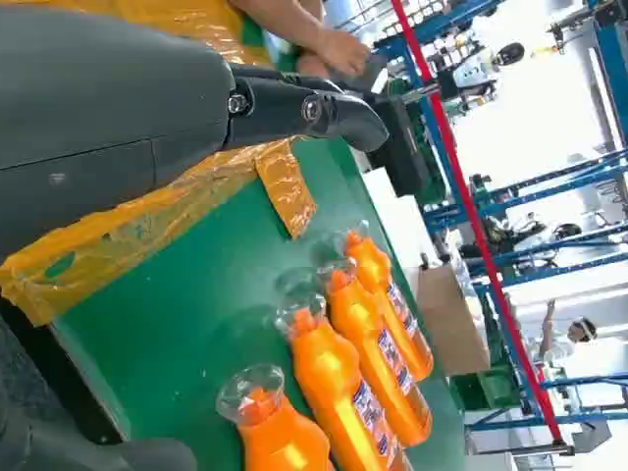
Work out how far the surface at (244, 439) is from the camera's viewpoint. Roughly is fine.
Answer: About 343 mm
Work out how far the surface at (294, 448) is from the camera's viewpoint. Roughly is fine.
Answer: About 340 mm
Work out how far the surface at (223, 421) is from the camera's viewpoint. Roughly is fine.
Answer: About 353 mm
Work out how far the surface at (105, 406) is from the camera's viewpoint. Roughly is fine.
Answer: About 262 mm
